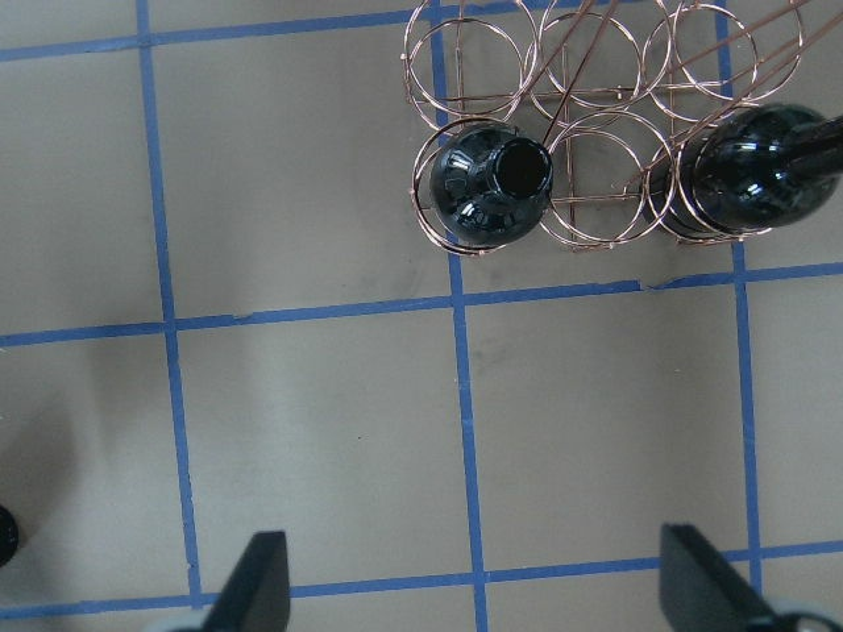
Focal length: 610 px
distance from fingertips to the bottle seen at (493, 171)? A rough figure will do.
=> roughly 6in
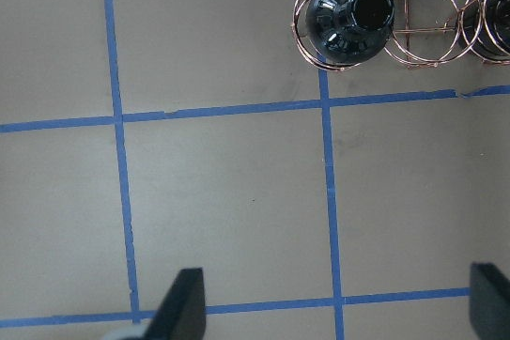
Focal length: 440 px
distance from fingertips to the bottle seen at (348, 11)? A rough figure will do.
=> roughly 6in
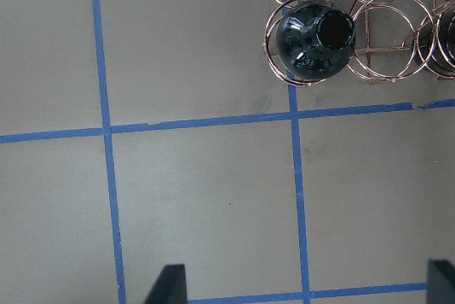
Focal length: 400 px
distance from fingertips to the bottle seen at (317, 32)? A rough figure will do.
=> roughly 6in
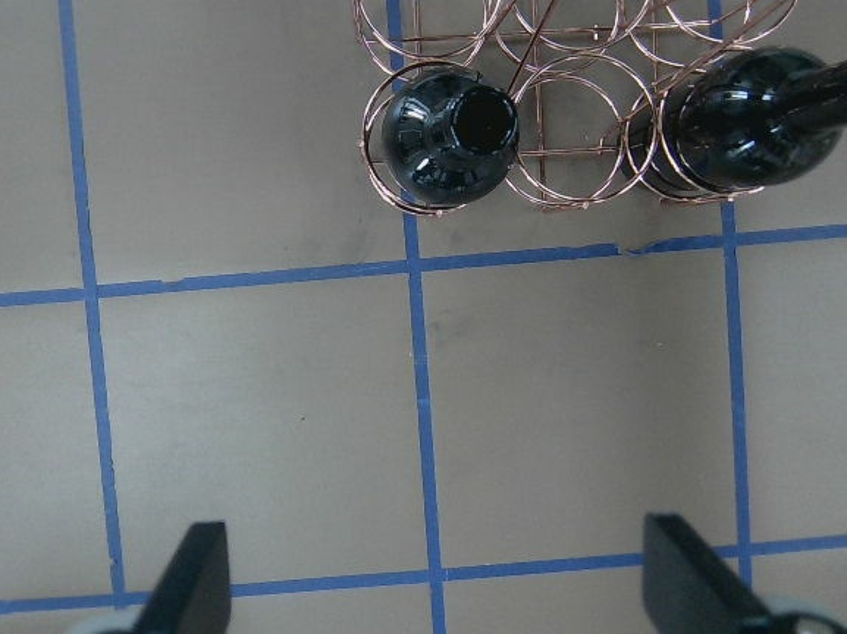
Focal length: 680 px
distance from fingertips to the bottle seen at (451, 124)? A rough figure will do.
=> roughly 6in
